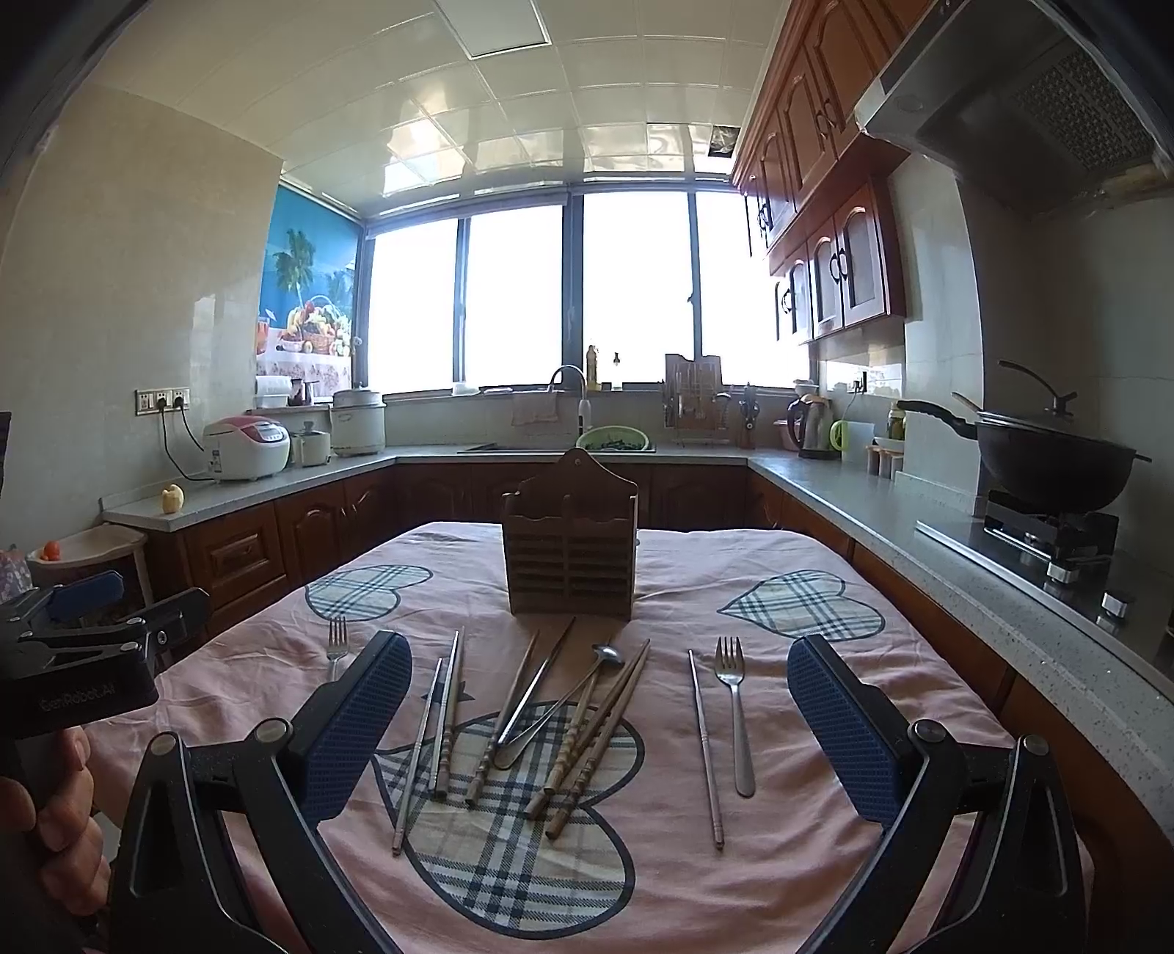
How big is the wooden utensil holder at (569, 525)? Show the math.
Physical size ≈ 19.6 cm
Edge pixels: (566, 614), (572, 449)
Size in pixels = sqrt((572 - 566)^2 + (614 - 449)^2) = 165 px
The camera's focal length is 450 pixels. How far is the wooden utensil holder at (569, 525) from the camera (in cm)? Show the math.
Distance from the camera = focal length * physical size / size in pixels = 450 * 19.6 / 165 = 53.5 cm
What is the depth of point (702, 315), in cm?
224.0
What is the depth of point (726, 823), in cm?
21.6
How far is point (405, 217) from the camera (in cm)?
224.0
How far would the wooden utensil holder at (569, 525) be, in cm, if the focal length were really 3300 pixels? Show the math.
Distance from the camera = focal length * physical size / size in pixels = 3300 * 19.6 / 165 = 392.0 cm
